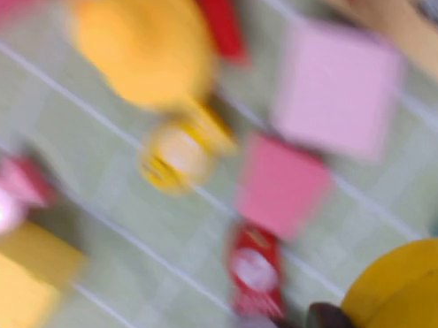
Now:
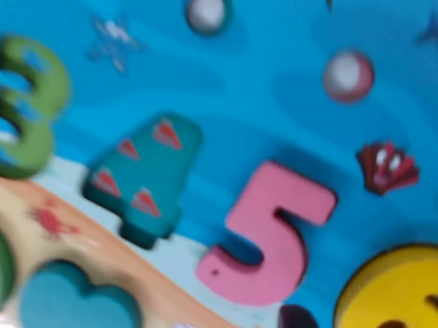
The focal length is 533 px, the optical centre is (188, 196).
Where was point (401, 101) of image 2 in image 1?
out of view
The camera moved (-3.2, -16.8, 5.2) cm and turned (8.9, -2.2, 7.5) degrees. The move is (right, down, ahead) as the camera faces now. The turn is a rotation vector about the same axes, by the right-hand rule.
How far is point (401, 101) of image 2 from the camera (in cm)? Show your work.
Same point in image 1: out of view, so can't triangulate
Depth by eye ≈ 15.8 cm
